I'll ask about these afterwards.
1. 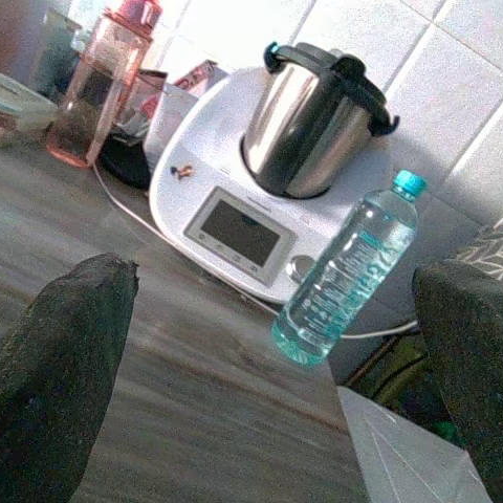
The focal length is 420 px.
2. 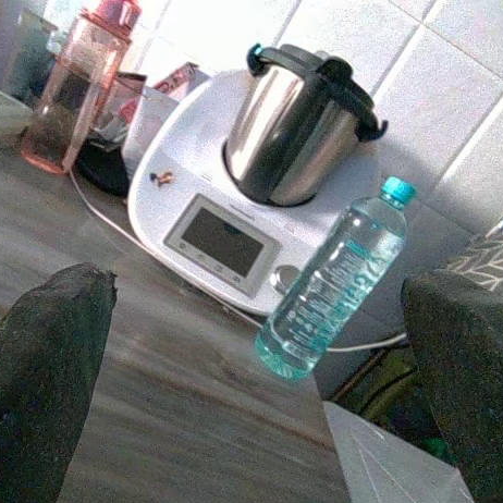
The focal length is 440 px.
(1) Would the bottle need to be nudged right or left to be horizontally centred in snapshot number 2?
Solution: left
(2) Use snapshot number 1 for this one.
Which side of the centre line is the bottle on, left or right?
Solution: right
